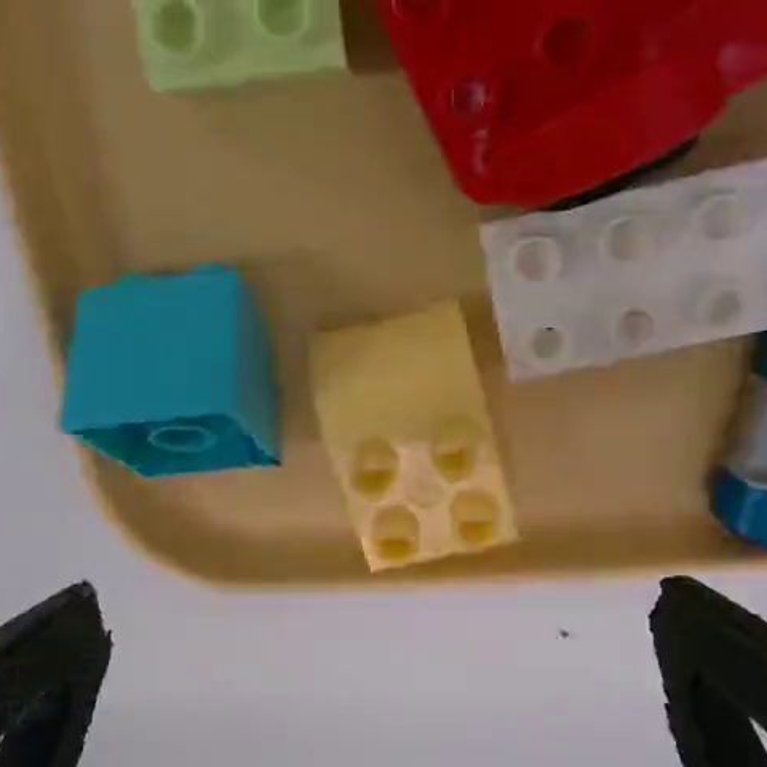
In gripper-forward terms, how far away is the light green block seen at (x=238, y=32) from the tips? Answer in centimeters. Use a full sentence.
To be level with the light green block seen at (x=238, y=32), the gripper must still advance 3.9 centimeters.
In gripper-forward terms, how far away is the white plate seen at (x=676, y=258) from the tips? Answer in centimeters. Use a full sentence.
To be level with the white plate seen at (x=676, y=258), the gripper must still advance 3.8 centimeters.
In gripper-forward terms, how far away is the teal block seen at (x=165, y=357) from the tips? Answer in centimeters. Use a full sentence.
To be level with the teal block seen at (x=165, y=357), the gripper must still advance 3.6 centimeters.
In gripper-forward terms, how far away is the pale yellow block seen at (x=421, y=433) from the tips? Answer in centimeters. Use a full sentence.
To be level with the pale yellow block seen at (x=421, y=433), the gripper must still advance 3.4 centimeters.
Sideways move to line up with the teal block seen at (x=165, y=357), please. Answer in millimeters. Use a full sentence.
The lateral move that lines the hand up with the teal block seen at (x=165, y=357) is 40 millimeters left.
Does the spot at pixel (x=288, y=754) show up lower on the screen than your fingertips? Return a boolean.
True.
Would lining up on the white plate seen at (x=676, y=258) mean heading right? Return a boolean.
True
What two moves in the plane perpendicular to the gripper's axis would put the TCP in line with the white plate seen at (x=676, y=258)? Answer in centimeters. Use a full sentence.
The in-plane displacement from the gripper axis to the white plate seen at (x=676, y=258) amounts to 5.2 centimeters right and 4.6 centimeters up.
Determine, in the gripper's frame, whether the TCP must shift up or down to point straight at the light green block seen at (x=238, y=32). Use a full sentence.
In gripper coordinates, pointing straight at the light green block seen at (x=238, y=32) requires the gripper to move up.
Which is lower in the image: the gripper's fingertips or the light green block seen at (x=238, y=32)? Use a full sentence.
In the image, the gripper's fingertips appear lower than the light green block seen at (x=238, y=32).
